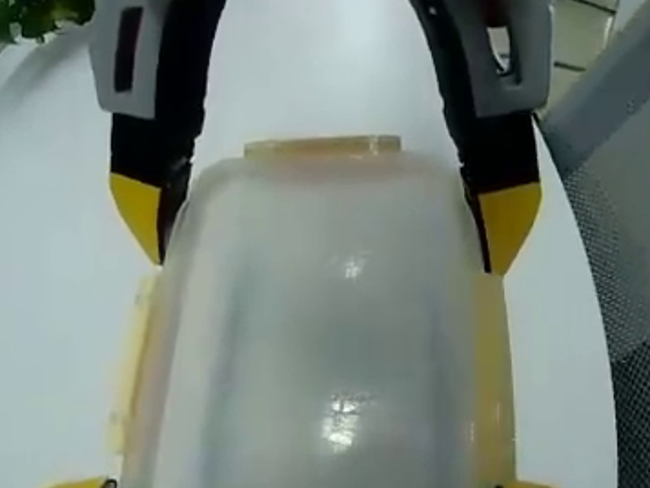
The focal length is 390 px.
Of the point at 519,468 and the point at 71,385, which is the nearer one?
the point at 519,468

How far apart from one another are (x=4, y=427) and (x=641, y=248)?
17.29 inches

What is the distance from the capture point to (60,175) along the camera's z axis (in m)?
0.294

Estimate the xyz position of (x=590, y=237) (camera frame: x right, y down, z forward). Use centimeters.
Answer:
(18.8, -1.2, 22.7)

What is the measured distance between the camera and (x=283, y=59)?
336 mm

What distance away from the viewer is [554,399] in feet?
0.502

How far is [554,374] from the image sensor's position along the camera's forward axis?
0.525ft

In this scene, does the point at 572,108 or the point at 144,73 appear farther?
the point at 572,108

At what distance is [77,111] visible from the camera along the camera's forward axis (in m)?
0.357

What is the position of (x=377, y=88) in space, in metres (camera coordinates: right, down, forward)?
(0.042, -0.127, 0.293)

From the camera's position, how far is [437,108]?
27.3cm

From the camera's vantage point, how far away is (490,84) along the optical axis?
0.284 ft

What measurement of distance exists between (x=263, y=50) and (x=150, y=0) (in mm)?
307

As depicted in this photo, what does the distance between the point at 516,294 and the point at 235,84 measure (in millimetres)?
281

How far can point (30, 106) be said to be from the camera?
1.362ft

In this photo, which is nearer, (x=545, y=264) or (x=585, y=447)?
(x=585, y=447)

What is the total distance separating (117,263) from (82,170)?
129 millimetres

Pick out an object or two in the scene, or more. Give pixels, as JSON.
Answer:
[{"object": "clear plastic food container", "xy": [308, 430]}]
